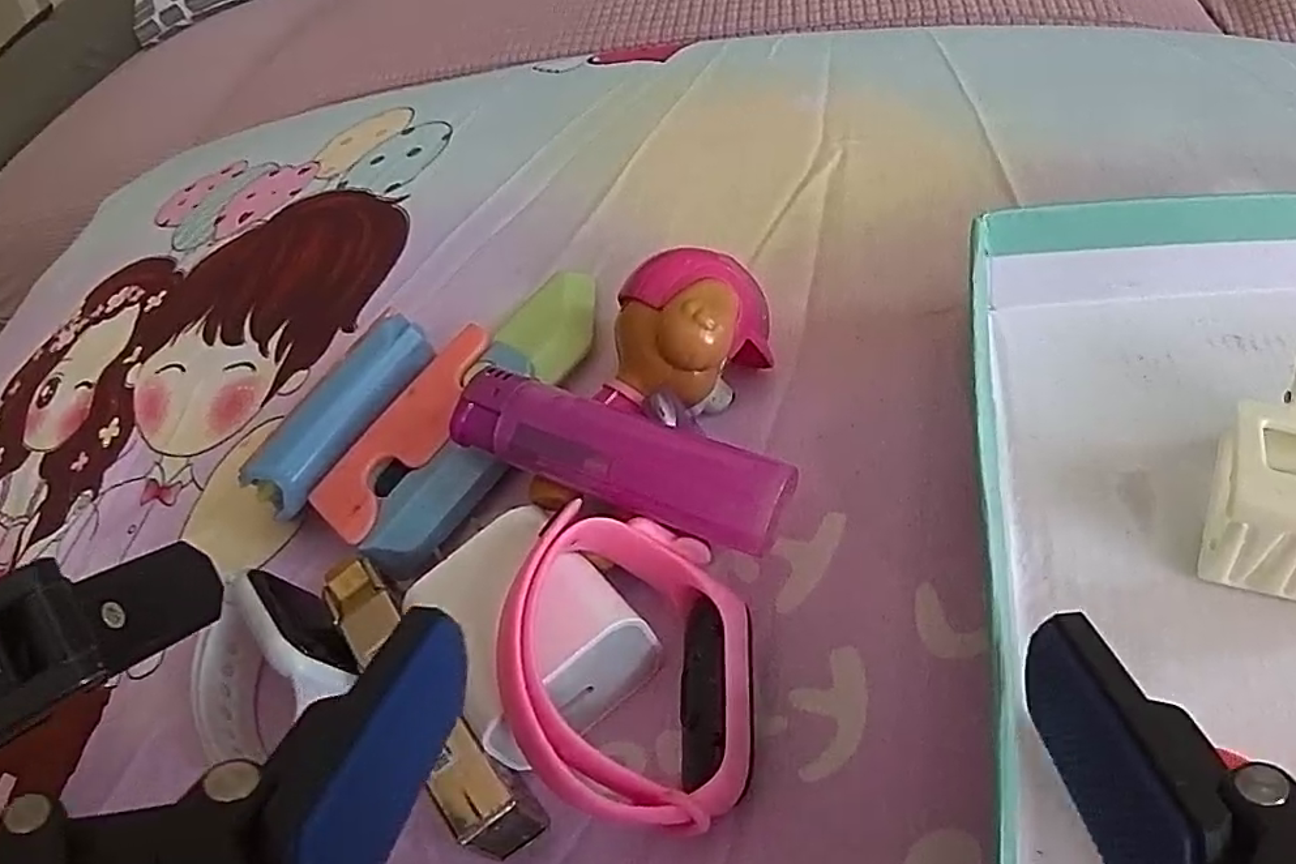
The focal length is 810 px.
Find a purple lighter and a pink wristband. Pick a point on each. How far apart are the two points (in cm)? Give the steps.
Purple lighter: at (713, 490), depth ≈ 15.5 cm
Pink wristband: at (568, 766), depth ≈ 13.0 cm
Difference across the image ≈ 5.4 cm
Depth difference = 15.5 - 13.0 = 2.5 cm
Total distance = √(difference across the image² + depth difference²) = √(5.4² + 2.5²) = 6.0 cm
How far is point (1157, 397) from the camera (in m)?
0.172
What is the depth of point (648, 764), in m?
0.153
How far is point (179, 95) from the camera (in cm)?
66.1
